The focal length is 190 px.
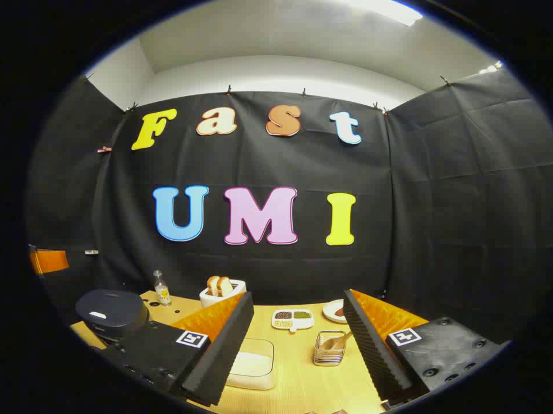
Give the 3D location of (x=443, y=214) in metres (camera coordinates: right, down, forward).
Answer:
(0.852, 0.037, 0.662)

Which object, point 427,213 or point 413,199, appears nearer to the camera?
point 427,213

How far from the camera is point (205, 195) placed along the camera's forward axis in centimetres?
88.3

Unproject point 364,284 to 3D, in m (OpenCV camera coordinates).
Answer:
(0.510, 0.527, 0.910)

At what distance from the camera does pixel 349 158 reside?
3.403ft

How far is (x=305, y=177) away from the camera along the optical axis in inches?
38.01

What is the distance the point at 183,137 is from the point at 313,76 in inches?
48.39

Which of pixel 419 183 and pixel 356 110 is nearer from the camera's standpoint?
pixel 419 183

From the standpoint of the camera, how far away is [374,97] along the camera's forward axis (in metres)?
1.260

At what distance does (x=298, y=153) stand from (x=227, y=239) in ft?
2.088

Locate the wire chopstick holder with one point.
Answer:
(329,349)

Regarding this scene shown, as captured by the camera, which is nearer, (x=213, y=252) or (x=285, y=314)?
(x=285, y=314)

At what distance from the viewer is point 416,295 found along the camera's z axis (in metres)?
0.686

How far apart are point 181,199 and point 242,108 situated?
2.296ft

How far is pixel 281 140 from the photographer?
98.1cm

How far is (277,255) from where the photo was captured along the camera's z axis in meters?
0.880

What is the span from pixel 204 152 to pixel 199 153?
30mm

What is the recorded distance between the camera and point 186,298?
79.0cm
